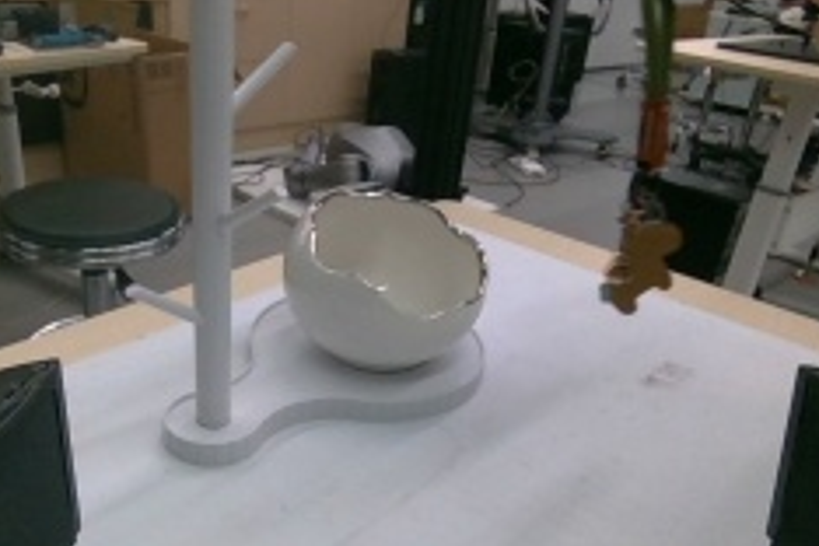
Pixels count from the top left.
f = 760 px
<question>Tell me the distance from the viewpoint to the white bowl at 386,267. In cm, please.</question>
<answer>about 54.6 centimeters</answer>
<question>will need to grip the white bowl at 386,267, how wide is it
In cm, please.</question>
<answer>about 13.4 centimeters</answer>
